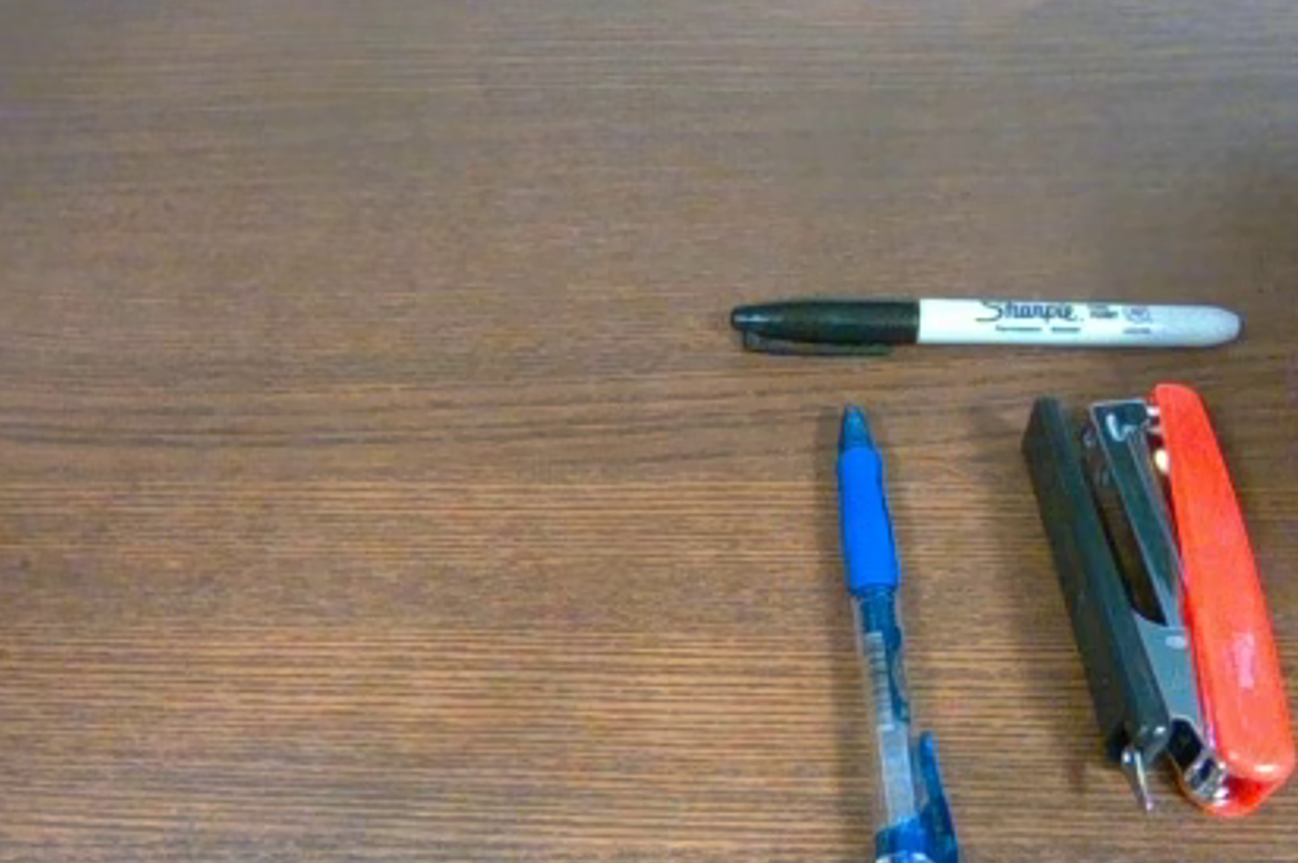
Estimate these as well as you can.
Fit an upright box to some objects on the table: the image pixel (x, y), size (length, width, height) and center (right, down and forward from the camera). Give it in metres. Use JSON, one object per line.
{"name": "red and black stapler", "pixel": [1138, 505], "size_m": [0.099, 0.039, 0.022], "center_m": [0.111, 0.035, 0.221]}

